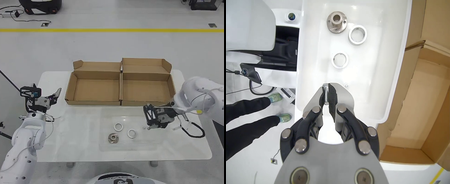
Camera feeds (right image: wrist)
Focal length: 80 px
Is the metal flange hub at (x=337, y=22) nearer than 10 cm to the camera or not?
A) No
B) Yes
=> A) No
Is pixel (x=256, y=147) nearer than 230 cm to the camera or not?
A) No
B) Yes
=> B) Yes
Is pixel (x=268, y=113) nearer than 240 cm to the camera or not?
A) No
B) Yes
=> B) Yes
